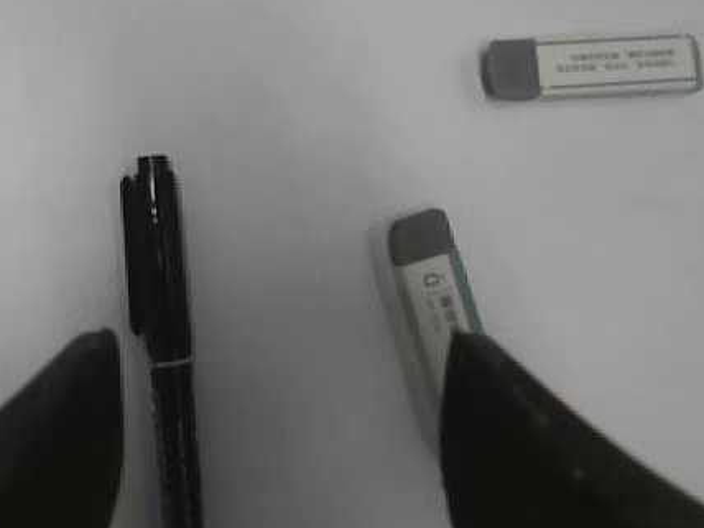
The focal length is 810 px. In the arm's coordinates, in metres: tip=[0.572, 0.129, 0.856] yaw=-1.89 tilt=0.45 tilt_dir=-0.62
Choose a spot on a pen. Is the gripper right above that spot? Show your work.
Pen: pixel (158, 306)
Where the gripper would land: (229, 335)
Gap right in the image ≈ -0.017 m
Gap up in the image ≈ 0.008 m
Image right, in the arm's axes = (cos(yaw), sin(yaw)) = (cos(-1.89), sin(-1.89)) = (-0.314, -0.949)
Image up, in the arm's axes = (-sin(yaw), cos(yaw)) = (0.949, -0.314)
Move = gap right × image right + gap up × image up = -0.017 × (-0.314, -0.949) + 0.008 × (0.949, -0.314) = (0.013, 0.014) m
New position = tip + move = (0.572, 0.129) + (0.013, 0.014) = (0.585, 0.143) m
Distance to move = √(0.013² + 0.014²) = 0.019 m
Lined up (within 0.02 m)? 0.019 < 0.02, so yes
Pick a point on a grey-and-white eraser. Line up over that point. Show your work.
Grey-and-white eraser: pixel (597, 64)
Where the gripper would land: (229, 335)
Gap right in the image ≈ 0.095 m
Gap up in the image ≈ 0.069 m
Image right, in the arm's axes = (cos(yaw), sin(yaw)) = (cos(-1.89), sin(-1.89)) = (-0.314, -0.949)
Image up, in the arm's axes = (-sin(yaw), cos(yaw)) = (0.949, -0.314)
Move = gap right × image right + gap up × image up = 0.095 × (-0.314, -0.949) + 0.069 × (0.949, -0.314) = (0.036, -0.112) m
New position = tip + move = (0.572, 0.129) + (0.036, -0.112) = (0.608, 0.017) m
Distance to move = √(0.036² + (-0.112)²) = 0.118 m
Lined up before moving (within 0.02 m)? 0.118 ≥ 0.02, so no
